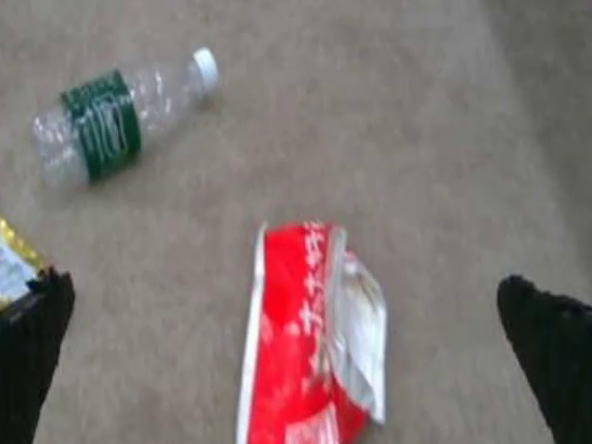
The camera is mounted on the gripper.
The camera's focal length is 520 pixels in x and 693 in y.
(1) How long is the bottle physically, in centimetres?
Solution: 17.5 cm.
